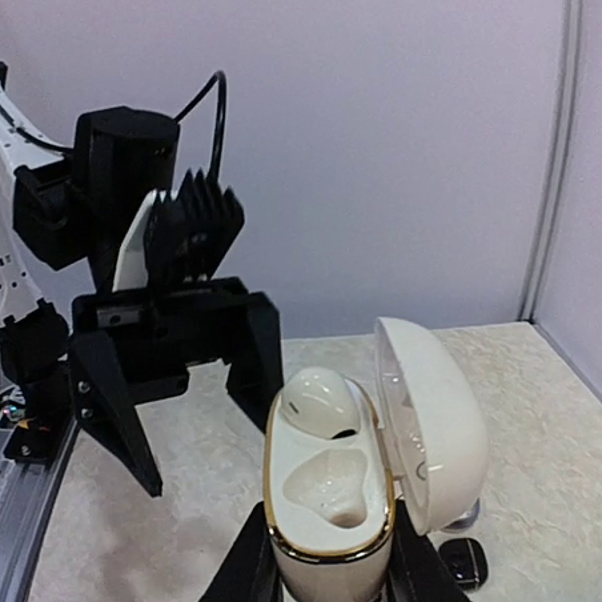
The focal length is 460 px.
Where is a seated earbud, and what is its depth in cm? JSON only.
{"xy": [318, 405], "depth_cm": 8.5}
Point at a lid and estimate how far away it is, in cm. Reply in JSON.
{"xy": [437, 442], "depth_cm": 6.7}
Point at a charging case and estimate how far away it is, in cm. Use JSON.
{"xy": [328, 488], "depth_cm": 7.3}
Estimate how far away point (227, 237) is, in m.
0.200
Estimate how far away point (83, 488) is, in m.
0.412
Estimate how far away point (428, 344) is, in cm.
8.9
